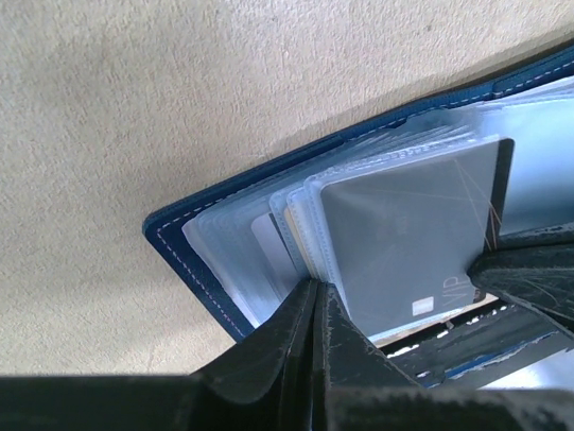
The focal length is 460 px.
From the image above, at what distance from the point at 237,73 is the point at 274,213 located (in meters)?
0.038

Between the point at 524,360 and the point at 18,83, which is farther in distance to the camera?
the point at 524,360

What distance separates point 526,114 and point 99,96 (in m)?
0.109

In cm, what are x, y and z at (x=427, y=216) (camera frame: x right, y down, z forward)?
(4.3, 0.0, 13.6)

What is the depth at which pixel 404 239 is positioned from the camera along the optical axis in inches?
5.57

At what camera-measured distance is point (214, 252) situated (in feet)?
0.430

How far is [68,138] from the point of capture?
0.102 m

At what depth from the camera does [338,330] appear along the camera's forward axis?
9.8cm

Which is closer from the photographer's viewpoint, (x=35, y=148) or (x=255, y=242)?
(x=35, y=148)

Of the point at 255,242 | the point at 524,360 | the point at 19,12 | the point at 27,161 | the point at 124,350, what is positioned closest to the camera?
the point at 19,12

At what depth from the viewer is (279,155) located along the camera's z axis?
0.122 metres

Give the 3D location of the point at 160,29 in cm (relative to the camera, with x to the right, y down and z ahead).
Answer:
(-2.4, -3.6, 9.1)

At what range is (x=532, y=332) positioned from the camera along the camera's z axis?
279 mm

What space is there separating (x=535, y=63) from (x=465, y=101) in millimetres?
26

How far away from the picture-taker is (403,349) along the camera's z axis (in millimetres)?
237

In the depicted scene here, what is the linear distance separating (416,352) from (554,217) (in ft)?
0.389

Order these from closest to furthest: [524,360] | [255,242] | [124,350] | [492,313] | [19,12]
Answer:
[19,12] → [255,242] → [124,350] → [492,313] → [524,360]

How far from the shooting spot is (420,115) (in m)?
0.123

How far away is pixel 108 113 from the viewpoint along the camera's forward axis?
10.1 centimetres

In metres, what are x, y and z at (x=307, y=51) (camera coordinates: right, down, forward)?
(0.005, -0.037, 0.103)

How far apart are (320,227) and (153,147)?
49 millimetres

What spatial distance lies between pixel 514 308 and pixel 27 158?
241 mm

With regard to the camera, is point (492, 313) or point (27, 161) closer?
point (27, 161)
